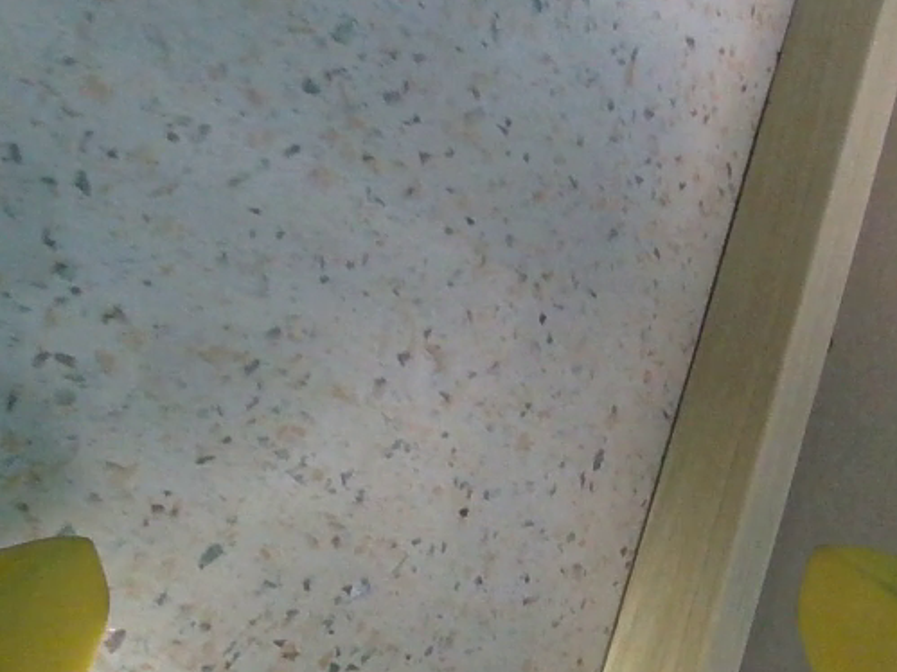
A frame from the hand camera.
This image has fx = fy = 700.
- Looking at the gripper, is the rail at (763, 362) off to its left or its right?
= right
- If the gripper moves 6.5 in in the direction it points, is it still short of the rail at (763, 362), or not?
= no
